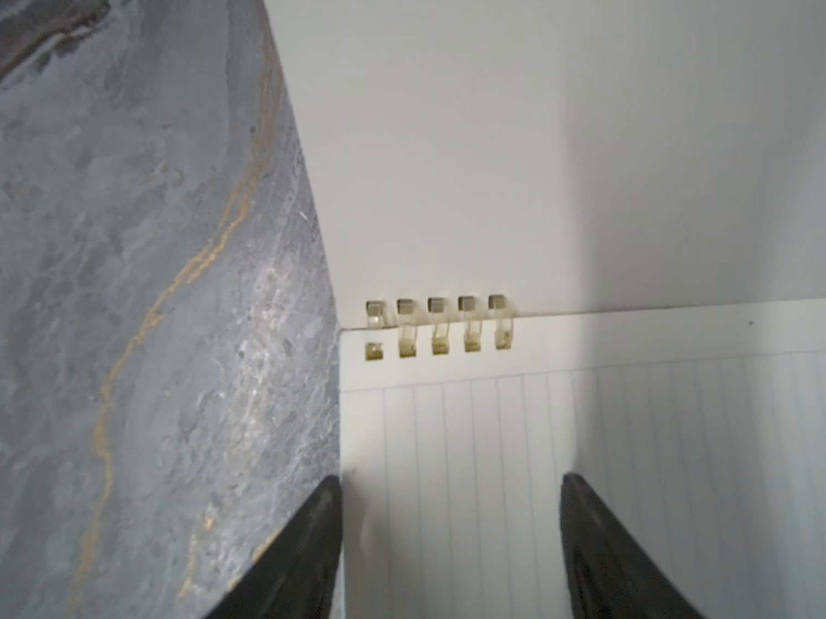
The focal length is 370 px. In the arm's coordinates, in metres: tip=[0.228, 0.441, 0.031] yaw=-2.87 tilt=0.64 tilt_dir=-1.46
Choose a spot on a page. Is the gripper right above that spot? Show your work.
Page: pixel (781, 436)
Where the gripper would land: (451, 474)
Gap right in the image ≈ 0.107 m
Gap up in the image ≈ 0.011 m
Image right, in the arm's axes = (cos(yaw), sin(yaw)) = (cos(-2.87), sin(-2.87)) = (-0.963, -0.268)
Image up, in the arm's axes = (-sin(yaw), cos(yaw)) = (0.268, -0.963)
Move = gap right × image right + gap up × image up = 0.107 × (-0.963, -0.268) + 0.011 × (0.268, -0.963) = (-0.100, -0.039) m
Target = tip + move = (0.228, 0.441) + (-0.100, -0.039) = (0.128, 0.402) m
Length of the move = √((-0.100)² + (-0.039)²) = 0.107 m
Lined up (within 0.02 m)? 0.107 ≥ 0.02, so no
